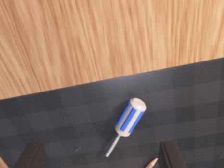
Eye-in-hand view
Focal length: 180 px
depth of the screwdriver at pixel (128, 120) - 20.3 cm.
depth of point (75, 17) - 17.8 cm.
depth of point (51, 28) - 18.3 cm.
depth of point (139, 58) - 19.3 cm.
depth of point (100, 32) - 18.3 cm.
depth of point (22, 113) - 23.2 cm.
